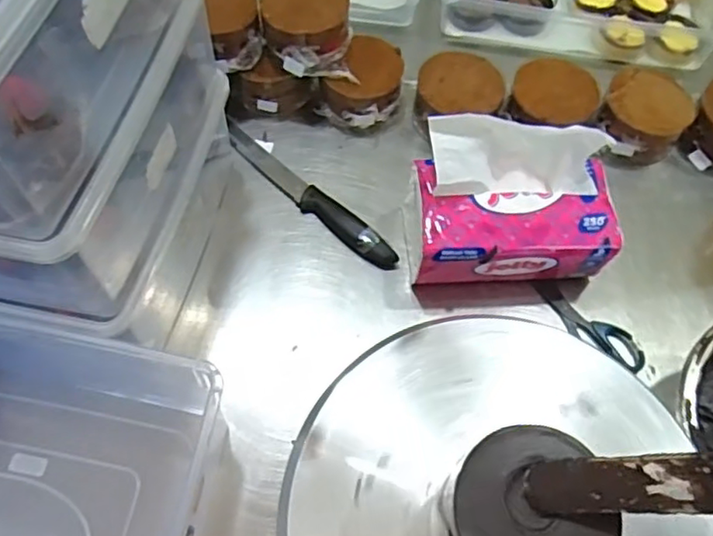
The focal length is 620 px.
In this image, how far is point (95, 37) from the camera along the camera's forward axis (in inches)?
14.37

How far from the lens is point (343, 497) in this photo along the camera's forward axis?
0.423 metres

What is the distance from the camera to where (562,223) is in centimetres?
56.9

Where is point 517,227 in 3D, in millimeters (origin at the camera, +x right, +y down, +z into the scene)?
(146, -36, 564)

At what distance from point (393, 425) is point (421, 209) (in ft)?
0.736

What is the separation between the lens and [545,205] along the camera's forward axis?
569 mm

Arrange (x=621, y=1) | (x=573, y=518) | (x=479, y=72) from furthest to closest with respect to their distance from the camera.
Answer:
(x=621, y=1), (x=479, y=72), (x=573, y=518)

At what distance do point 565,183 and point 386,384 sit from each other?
0.268 m

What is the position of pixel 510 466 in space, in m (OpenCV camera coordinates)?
(0.091, 0.118, 0.373)

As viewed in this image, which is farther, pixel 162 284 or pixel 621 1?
pixel 621 1

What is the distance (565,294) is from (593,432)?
0.212 m

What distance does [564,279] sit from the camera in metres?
0.638

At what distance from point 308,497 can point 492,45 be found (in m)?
0.626

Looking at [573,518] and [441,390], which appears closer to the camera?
[573,518]

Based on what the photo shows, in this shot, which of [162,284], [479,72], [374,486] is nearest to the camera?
[374,486]

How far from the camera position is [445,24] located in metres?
0.797

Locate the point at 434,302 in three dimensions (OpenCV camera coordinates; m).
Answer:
(0.078, 0.035, 0.631)

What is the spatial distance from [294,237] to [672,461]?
0.417 meters

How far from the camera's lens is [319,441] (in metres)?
0.441

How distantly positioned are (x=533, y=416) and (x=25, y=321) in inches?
15.27

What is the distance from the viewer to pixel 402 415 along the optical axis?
0.449 m

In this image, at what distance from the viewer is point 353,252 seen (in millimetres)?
652
